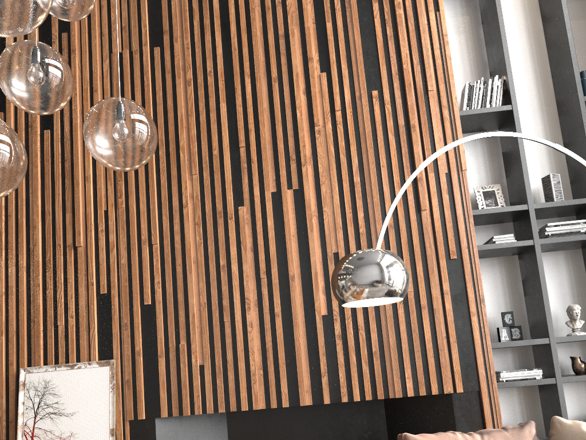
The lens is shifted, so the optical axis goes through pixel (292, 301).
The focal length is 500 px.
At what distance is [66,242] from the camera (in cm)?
389

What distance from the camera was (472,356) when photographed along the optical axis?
355cm

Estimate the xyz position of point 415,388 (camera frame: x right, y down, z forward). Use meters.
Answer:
(0.87, 0.62, 3.55)

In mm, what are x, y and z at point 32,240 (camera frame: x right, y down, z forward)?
(-2024, -477, 3898)

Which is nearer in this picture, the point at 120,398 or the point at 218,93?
the point at 120,398

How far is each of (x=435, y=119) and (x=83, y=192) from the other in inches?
109

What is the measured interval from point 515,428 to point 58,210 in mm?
3533

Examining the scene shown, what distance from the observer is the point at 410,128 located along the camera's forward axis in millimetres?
3817

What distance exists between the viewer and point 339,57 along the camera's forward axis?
394 cm

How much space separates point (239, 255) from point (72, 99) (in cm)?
187

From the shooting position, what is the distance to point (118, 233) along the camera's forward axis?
3859 millimetres

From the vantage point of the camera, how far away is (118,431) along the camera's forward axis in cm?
364

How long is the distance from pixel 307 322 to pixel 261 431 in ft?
3.34

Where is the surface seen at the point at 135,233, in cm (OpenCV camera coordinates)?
(-120, -52, 383)

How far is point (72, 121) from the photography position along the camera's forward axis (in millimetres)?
4025

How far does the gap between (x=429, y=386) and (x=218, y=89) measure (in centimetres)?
279

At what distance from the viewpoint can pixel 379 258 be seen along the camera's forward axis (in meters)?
1.94

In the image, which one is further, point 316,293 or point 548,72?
point 548,72

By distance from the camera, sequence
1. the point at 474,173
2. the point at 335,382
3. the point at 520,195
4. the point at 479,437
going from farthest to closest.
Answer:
the point at 474,173, the point at 520,195, the point at 335,382, the point at 479,437

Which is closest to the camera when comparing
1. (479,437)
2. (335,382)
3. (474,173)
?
(479,437)

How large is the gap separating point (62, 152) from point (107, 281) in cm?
113

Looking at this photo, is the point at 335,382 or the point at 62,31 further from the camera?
the point at 62,31

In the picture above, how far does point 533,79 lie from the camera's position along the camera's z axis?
430cm
